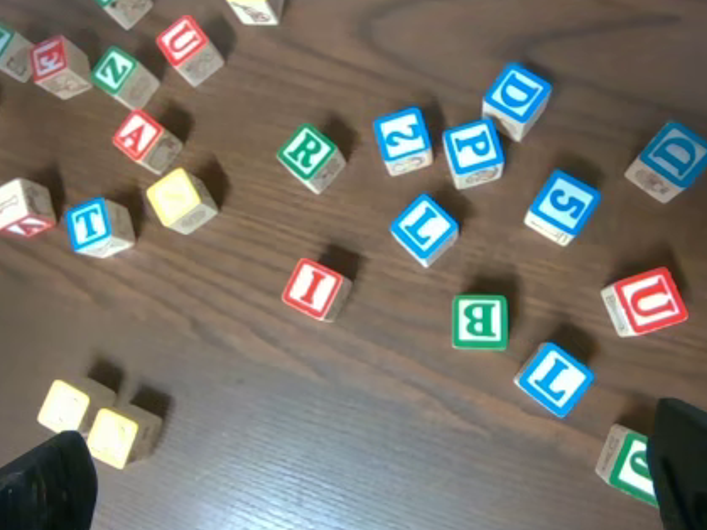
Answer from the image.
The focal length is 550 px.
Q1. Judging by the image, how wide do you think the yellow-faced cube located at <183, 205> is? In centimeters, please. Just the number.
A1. 3.5

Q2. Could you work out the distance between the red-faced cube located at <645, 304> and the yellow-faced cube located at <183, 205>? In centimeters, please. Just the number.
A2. 28.5

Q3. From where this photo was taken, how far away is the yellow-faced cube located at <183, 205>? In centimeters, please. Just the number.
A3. 36.1

